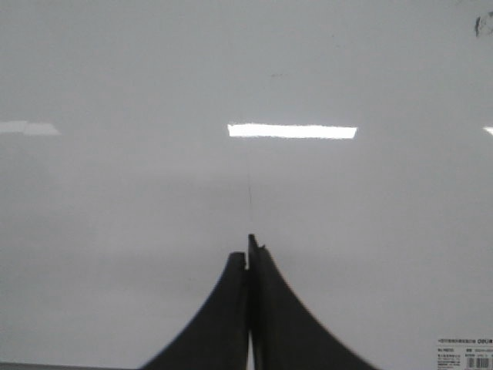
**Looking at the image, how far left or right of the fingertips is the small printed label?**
Estimate: 17.1cm right.

